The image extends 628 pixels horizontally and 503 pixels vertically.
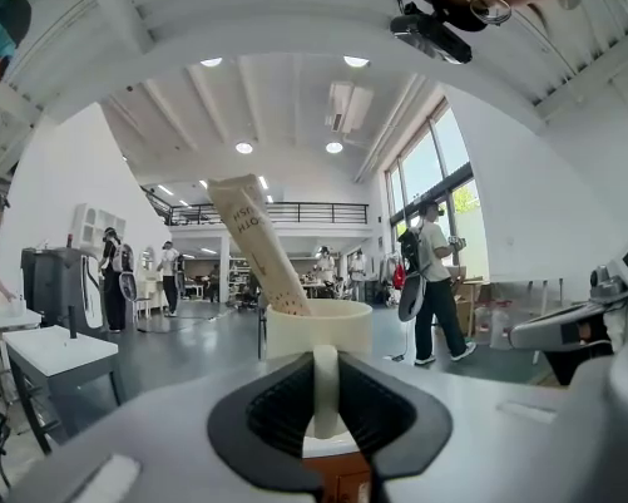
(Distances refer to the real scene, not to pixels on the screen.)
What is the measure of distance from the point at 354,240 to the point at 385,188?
227.0 centimetres

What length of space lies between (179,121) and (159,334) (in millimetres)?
6598

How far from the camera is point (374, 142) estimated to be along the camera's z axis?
5140 millimetres

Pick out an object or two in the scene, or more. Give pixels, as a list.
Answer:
- beige tube (255, 242)

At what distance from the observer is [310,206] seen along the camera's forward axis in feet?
23.016

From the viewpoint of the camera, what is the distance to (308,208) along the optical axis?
22.968ft

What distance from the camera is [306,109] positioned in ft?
16.939

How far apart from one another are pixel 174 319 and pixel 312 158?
680.7 centimetres

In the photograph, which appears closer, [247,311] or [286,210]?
[247,311]

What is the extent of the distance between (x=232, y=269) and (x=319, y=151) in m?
5.487

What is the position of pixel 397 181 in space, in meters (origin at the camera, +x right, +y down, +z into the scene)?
(2.563, -2.205, 5.368)

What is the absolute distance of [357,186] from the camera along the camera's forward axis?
7.212 metres

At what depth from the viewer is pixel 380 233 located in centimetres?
601.7

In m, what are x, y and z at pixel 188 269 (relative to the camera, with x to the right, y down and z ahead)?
(-4.973, 0.648, 6.836)

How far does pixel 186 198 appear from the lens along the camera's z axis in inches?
317.16

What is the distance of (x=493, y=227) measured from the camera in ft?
6.591

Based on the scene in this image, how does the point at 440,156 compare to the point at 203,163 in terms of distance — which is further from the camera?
the point at 203,163

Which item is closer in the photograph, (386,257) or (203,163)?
(386,257)
